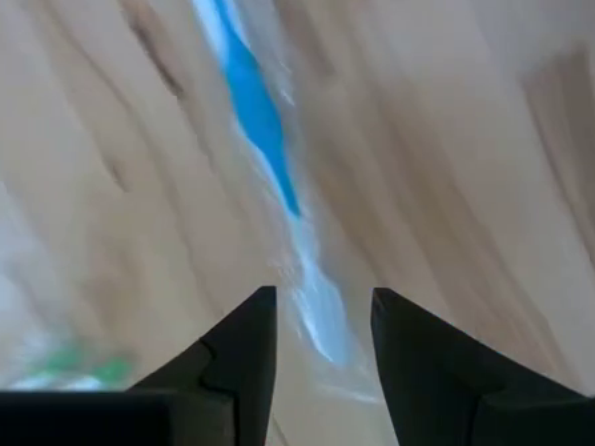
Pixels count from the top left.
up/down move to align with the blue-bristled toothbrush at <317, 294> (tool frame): down: 2.0 cm
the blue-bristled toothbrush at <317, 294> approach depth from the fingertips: 4.2 cm
